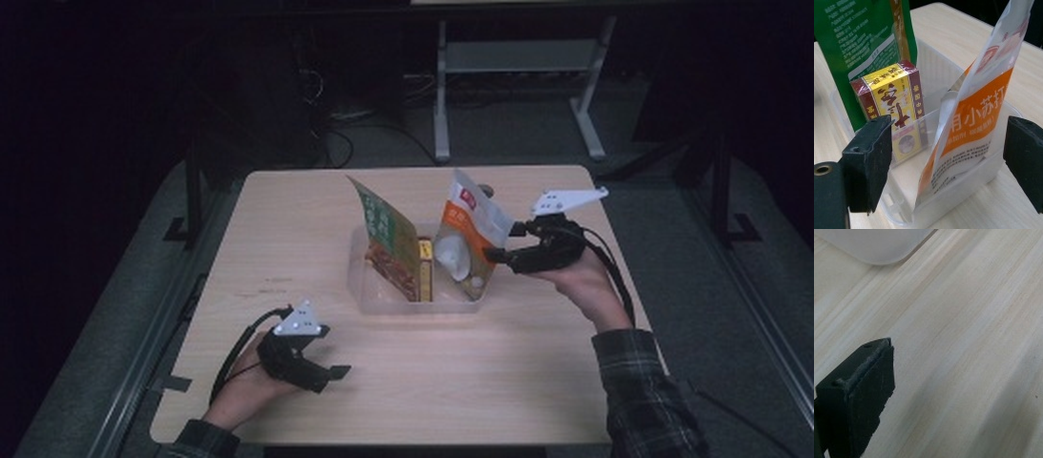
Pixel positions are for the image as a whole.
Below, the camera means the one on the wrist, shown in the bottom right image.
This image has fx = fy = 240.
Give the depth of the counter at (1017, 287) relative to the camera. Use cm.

Approx. 14.7 cm.

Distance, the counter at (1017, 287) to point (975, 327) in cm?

Approx. 4.0 cm.

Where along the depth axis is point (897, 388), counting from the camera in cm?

Approx. 13.0 cm.

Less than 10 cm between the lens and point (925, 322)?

No.

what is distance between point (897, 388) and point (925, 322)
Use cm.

Approx. 4.1 cm.

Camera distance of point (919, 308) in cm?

Approx. 14.7 cm.

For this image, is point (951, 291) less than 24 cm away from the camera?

Yes.

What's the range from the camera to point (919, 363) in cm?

Approx. 13.4 cm.

